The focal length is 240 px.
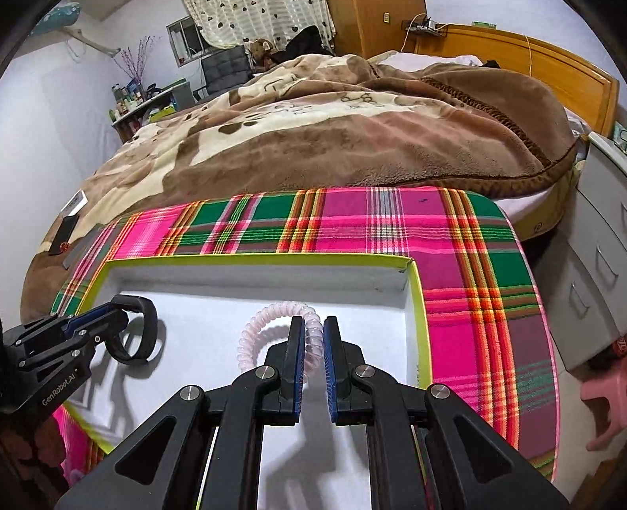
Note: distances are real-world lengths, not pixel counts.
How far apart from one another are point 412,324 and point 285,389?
0.083 metres

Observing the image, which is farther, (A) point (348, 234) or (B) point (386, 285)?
(A) point (348, 234)

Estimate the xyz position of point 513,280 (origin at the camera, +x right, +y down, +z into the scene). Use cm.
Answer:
(15.3, 1.8, 13.8)

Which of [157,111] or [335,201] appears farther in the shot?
[157,111]

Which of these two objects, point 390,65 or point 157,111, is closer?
point 390,65

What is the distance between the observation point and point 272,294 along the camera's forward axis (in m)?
0.164

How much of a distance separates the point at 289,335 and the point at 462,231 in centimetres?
16.5

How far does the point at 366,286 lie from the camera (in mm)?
146

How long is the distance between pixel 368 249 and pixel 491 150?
0.426m

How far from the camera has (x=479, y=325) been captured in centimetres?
12.5

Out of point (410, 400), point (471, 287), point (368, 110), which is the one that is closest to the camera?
point (410, 400)

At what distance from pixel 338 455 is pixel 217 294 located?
139mm

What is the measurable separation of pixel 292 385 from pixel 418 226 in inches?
6.48

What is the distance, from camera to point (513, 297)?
0.130 metres

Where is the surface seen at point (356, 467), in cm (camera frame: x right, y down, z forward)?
(2.3, 10.9, 8.8)

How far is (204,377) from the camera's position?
0.133 metres

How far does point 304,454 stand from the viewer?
0.097m

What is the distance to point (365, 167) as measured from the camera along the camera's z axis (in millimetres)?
361

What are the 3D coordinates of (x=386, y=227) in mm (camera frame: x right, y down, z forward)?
(60, -23, 194)

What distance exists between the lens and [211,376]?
0.133 m

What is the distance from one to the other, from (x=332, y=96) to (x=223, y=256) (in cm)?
75.3

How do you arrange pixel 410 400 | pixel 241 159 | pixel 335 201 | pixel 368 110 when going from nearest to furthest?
pixel 410 400 < pixel 335 201 < pixel 241 159 < pixel 368 110

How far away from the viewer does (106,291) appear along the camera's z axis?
18.4 cm
